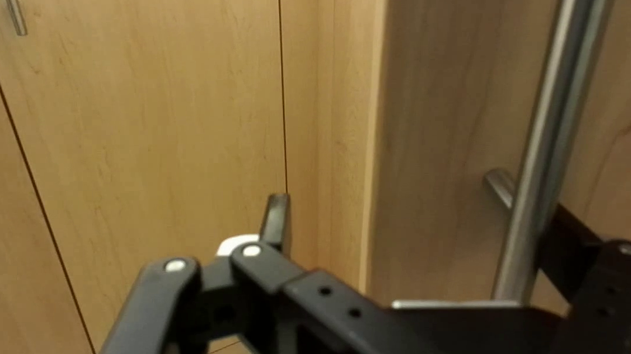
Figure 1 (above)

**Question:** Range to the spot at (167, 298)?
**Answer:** About 9.6 cm.

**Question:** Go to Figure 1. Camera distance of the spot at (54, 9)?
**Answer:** About 58.3 cm.

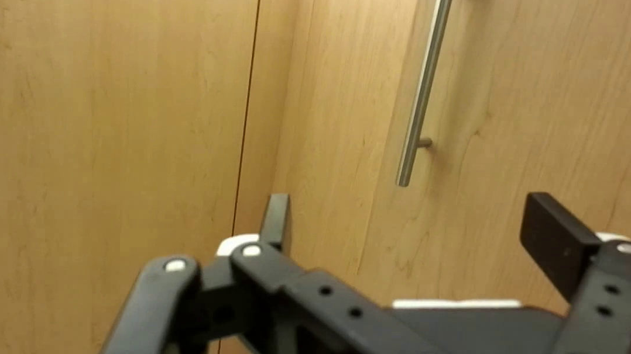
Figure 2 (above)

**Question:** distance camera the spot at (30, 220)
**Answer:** About 68.3 cm.

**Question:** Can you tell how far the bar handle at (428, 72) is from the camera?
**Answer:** About 48.0 cm.

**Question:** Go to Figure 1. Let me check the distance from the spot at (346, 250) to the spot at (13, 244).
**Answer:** About 56.5 cm.

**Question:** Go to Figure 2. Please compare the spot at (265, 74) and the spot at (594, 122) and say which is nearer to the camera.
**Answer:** The spot at (594, 122).

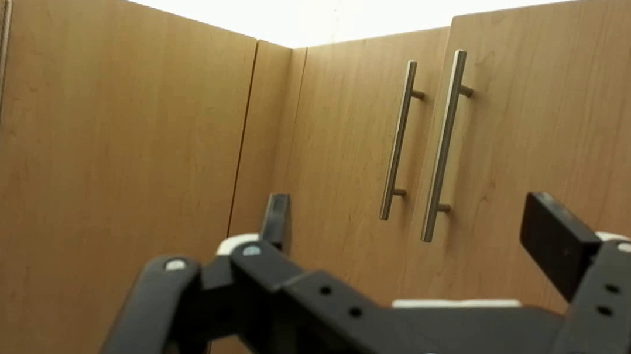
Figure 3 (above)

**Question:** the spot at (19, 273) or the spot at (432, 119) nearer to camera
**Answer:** The spot at (432, 119).

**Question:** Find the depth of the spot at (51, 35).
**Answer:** About 64.2 cm.

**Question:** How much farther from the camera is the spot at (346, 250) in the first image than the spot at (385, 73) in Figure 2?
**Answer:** 29.4 cm.

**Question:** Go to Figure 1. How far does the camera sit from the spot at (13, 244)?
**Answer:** About 68.5 cm.

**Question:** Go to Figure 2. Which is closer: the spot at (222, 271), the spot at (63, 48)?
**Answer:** The spot at (222, 271).

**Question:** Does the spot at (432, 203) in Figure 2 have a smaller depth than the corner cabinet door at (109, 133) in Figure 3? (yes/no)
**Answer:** Yes.

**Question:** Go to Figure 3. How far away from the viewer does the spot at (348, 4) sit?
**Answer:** About 132.8 cm.

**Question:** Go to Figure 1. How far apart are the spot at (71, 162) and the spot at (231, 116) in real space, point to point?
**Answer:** About 25.9 cm.

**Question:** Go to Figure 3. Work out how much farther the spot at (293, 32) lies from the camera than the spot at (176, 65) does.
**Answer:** About 50.4 cm.

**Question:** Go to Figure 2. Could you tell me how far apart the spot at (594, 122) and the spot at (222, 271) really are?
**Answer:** About 36.6 cm.

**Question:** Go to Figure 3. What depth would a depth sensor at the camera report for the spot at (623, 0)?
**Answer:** About 38.7 cm.

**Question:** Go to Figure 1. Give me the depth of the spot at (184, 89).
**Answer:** About 70.7 cm.

